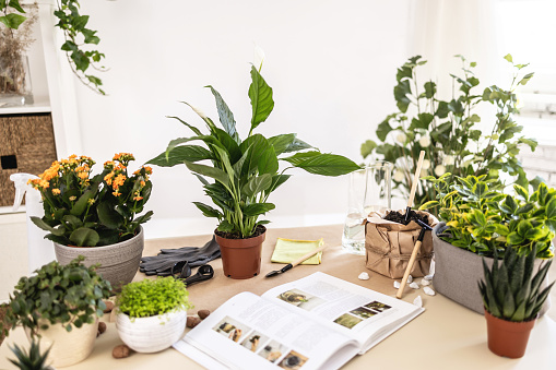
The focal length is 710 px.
the spray bottle at [33, 230] or the glass vase at [365, 202] in front	the spray bottle
measured depth of the gray textured planter at [463, 273]	4.2 ft
the gray textured planter at [463, 273]–the glass vase at [365, 202] distance	1.1 ft
the white ceramic bowl pot at [151, 331] depth from viewpoint	3.7 ft
